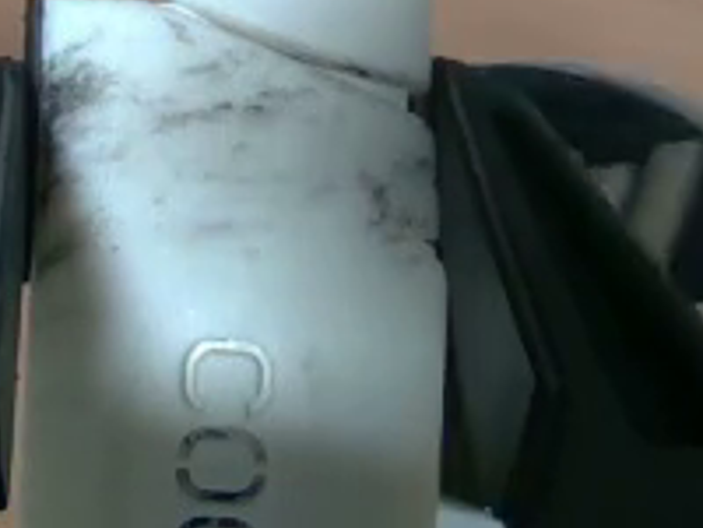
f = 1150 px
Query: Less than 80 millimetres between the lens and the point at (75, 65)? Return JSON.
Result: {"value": false}
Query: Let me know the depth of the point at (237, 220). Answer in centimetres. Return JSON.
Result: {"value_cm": 12.7}
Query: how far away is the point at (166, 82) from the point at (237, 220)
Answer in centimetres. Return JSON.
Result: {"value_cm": 1.8}
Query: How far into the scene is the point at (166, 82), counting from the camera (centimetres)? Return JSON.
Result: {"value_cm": 12.9}
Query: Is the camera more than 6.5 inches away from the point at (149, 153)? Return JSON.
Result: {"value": false}
